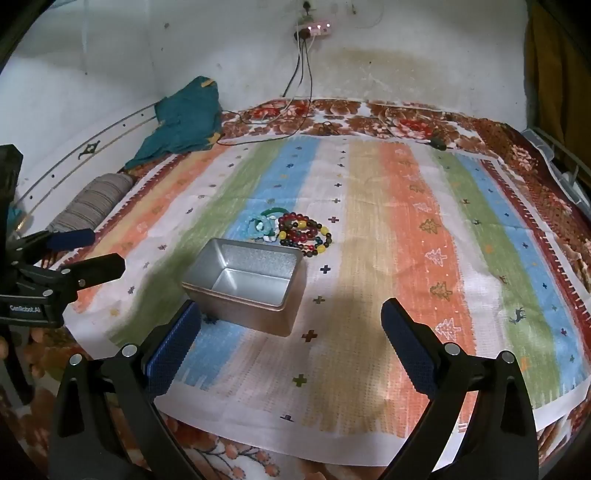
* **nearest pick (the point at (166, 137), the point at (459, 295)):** the point at (459, 295)
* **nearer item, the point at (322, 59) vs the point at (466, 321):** the point at (466, 321)
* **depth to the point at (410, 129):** 72.7 centimetres
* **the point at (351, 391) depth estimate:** 20.0 centimetres
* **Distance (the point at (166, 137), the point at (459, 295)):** 112.8 centimetres
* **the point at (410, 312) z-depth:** 26.7 centimetres
